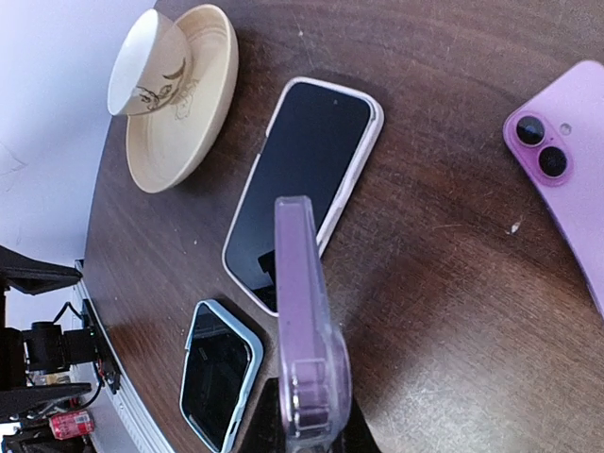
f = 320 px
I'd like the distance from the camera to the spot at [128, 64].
Approximately 10.4 in.
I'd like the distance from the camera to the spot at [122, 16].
Approximately 17.1 in.
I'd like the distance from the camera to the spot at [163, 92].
Approximately 10.6 in.
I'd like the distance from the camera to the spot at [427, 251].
Approximately 6.3 in.
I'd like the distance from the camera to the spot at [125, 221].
Approximately 15.5 in.
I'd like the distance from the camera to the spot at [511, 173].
Approximately 5.3 in.
